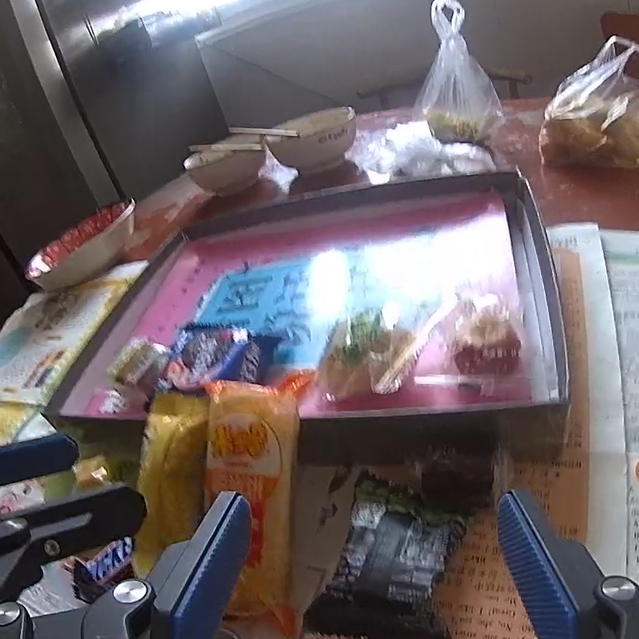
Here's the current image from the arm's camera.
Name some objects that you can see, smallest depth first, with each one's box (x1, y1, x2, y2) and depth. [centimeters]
- yellow snack packet: [205, 381, 299, 636], 16.5 cm
- black snack packet: [416, 441, 495, 516], 16.8 cm
- yellow snack packet: [132, 392, 209, 578], 17.4 cm
- blue snack packet: [157, 324, 282, 392], 24.6 cm
- pink shallow box: [47, 173, 569, 463], 29.9 cm
- white bowl: [25, 201, 135, 292], 43.5 cm
- white bowl: [266, 107, 357, 174], 46.9 cm
- white bowl: [183, 146, 265, 195], 50.4 cm

